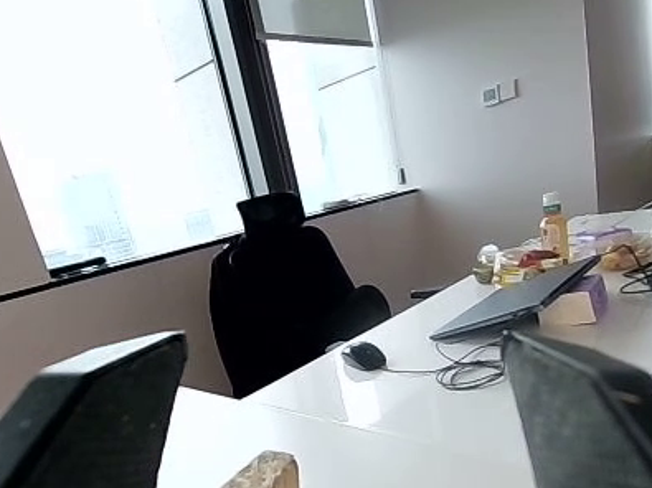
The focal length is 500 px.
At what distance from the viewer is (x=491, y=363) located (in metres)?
0.762

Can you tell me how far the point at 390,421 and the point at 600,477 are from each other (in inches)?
24.80

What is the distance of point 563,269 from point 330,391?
0.518 m

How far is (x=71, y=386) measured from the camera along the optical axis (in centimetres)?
7.0

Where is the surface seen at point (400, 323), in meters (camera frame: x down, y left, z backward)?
(0.176, -0.163, -1.080)

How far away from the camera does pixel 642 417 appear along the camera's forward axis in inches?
2.35

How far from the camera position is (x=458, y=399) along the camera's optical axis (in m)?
0.671

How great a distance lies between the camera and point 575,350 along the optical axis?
7.8 cm

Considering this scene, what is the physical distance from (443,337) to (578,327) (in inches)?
9.27

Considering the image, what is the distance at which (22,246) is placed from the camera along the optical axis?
1.471m

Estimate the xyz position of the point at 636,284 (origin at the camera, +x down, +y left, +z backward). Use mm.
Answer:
(81, -634, -986)

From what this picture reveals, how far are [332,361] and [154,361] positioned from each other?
2.868ft

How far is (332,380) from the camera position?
2.791 feet

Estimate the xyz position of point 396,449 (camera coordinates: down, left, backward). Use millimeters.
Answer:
(250, -86, -577)

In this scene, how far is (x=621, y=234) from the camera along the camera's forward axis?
1.205 metres

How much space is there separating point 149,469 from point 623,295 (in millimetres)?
1061

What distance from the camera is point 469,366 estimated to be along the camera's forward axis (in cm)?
76.7
